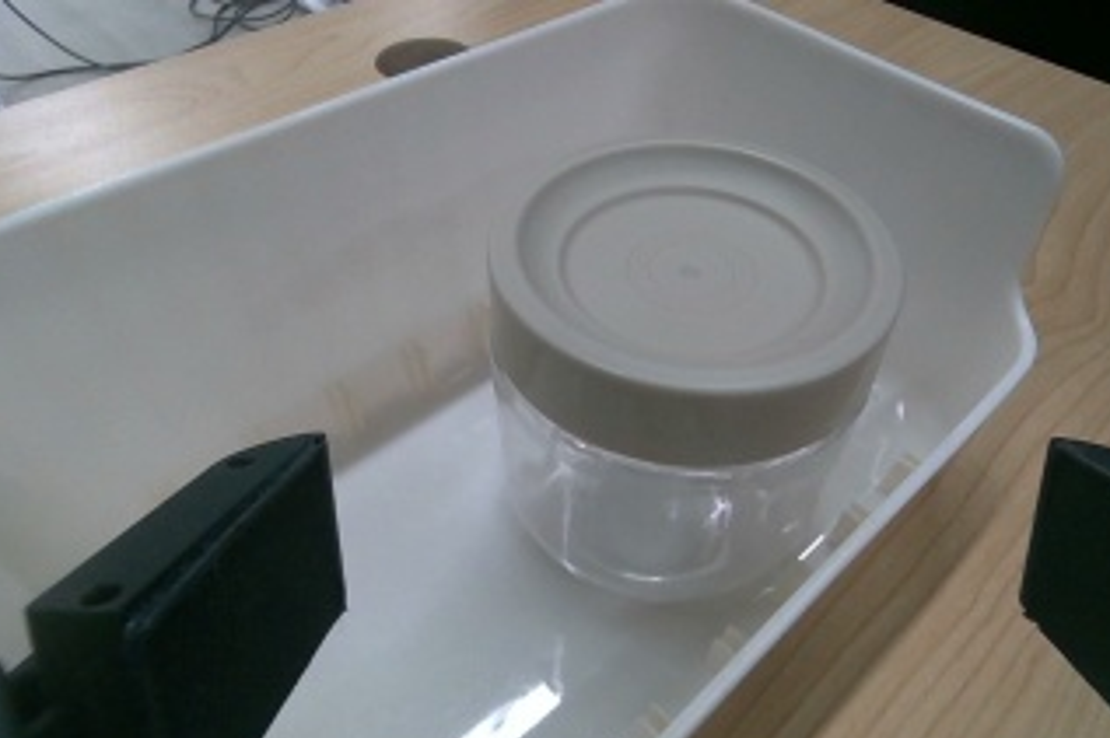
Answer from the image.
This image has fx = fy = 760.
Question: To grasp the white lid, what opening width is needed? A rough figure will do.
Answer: about 72 millimetres

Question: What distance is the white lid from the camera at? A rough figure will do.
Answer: about 149 millimetres

